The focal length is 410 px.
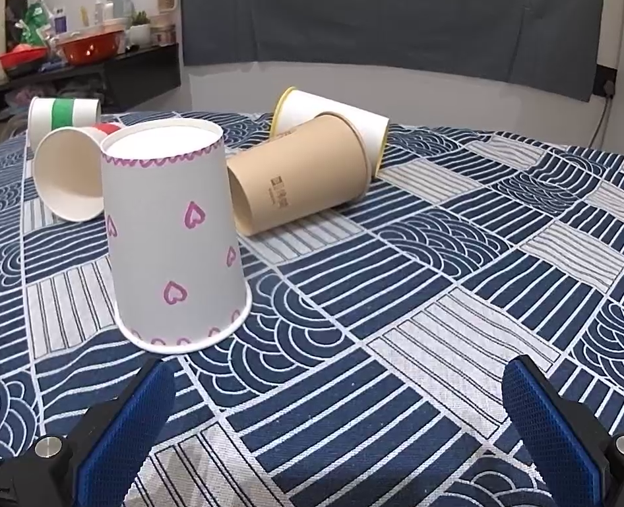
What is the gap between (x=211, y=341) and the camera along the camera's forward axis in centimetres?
18.4

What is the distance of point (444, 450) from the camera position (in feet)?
0.448

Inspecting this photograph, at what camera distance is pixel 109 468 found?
6.7cm

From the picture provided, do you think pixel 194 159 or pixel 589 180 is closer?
pixel 194 159

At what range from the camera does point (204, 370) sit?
171 millimetres

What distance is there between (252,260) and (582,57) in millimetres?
1067

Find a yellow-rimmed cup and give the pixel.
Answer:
[335,119]

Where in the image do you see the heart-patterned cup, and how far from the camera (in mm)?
(175, 237), 154 mm

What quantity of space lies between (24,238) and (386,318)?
0.275m

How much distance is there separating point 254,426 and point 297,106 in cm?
25.5

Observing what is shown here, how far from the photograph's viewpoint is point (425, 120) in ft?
3.309

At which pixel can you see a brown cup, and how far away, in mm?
[299,181], 247 mm

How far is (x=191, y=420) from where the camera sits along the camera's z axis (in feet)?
0.487

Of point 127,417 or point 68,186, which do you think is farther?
point 68,186

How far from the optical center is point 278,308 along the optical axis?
0.677 ft

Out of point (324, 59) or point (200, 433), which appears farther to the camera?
point (324, 59)

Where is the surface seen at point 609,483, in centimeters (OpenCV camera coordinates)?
(5.6, 4.5, 5.3)

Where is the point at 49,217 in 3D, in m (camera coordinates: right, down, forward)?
(-0.221, -0.029, 0.288)

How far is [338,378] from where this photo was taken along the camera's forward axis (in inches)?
6.64

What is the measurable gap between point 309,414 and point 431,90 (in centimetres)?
99.4
